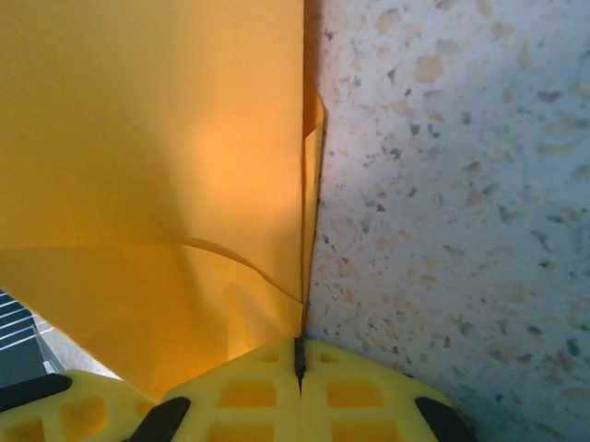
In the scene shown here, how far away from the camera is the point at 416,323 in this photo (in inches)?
2.66

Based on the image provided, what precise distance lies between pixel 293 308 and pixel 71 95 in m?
0.069

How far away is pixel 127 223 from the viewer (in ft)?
0.298

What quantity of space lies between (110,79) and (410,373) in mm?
88

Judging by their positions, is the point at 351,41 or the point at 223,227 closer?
the point at 351,41

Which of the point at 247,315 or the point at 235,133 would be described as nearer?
the point at 235,133

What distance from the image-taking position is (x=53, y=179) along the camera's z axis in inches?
3.16

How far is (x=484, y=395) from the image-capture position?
0.203ft

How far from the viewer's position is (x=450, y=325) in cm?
6.3

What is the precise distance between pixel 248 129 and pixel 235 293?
0.045 metres

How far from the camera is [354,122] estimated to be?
2.57 inches

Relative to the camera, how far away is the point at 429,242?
0.061 metres

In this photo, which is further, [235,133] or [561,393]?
[235,133]

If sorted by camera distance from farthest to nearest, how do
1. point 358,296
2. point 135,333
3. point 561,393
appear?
point 135,333 > point 358,296 > point 561,393

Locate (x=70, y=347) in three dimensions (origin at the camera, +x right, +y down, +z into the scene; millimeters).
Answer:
(-249, 136, 394)

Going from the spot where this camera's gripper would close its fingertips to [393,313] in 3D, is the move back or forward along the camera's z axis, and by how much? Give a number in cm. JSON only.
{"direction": "back", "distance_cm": 2.2}

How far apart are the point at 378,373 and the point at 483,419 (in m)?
0.019

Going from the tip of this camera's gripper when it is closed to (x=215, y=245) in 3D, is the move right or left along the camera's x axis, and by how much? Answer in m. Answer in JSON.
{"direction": "left", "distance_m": 0.022}

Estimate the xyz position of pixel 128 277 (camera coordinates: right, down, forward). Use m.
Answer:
(-0.044, 0.014, 0.094)

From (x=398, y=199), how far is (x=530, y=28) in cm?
3.0

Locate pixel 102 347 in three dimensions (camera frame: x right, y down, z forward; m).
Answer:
(-0.049, 0.031, 0.091)

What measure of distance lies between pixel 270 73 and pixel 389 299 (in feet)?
0.160

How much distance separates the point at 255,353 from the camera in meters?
0.080

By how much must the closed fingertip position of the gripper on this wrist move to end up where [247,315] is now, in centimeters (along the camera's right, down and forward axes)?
(-1.5, -1.0, 0.5)

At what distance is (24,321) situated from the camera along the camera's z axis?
629 millimetres

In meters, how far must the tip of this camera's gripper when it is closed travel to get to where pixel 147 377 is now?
0.045

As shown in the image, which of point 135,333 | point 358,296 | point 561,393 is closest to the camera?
point 561,393
